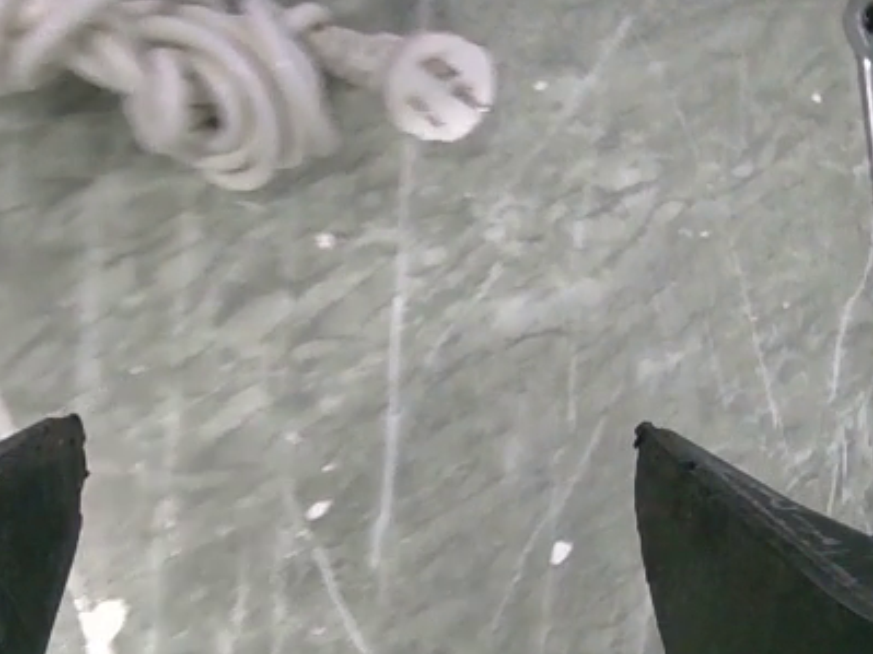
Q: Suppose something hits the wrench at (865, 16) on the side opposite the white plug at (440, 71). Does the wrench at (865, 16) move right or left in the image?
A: left
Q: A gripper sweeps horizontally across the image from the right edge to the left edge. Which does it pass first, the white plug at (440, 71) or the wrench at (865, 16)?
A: the wrench
